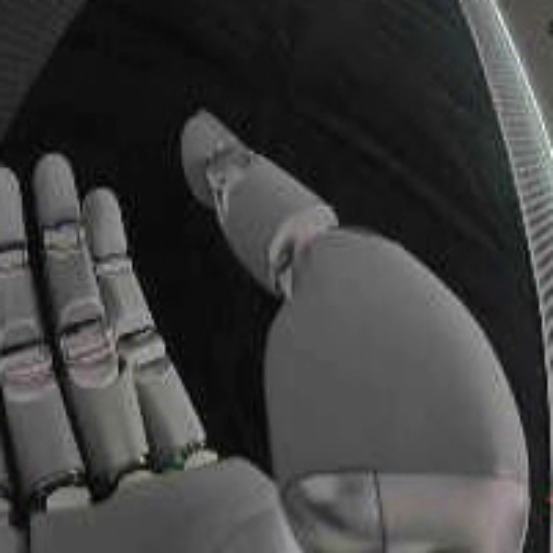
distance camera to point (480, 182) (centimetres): 145.1
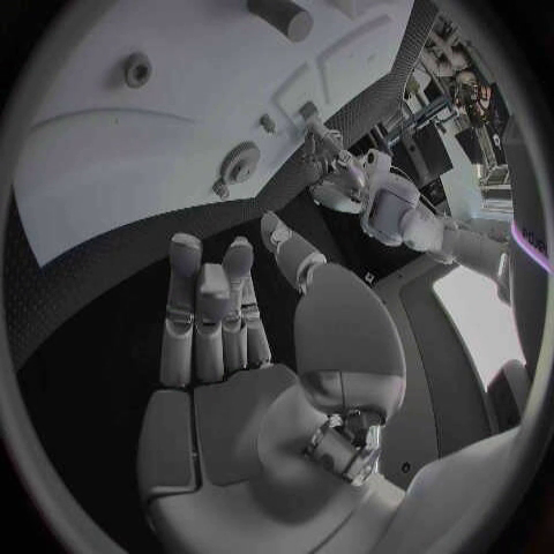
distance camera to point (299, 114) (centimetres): 17.3
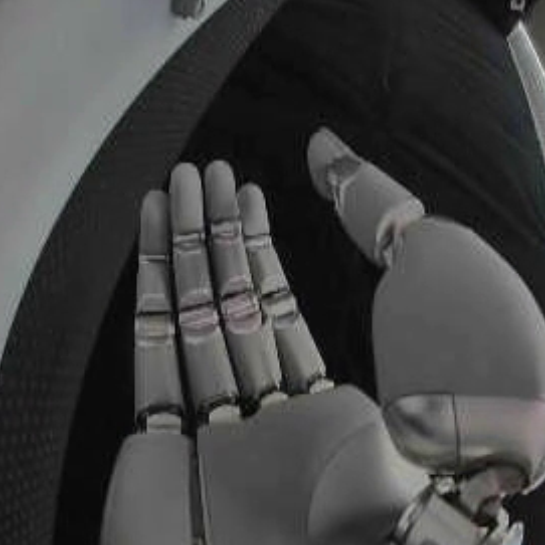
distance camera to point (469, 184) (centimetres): 91.8
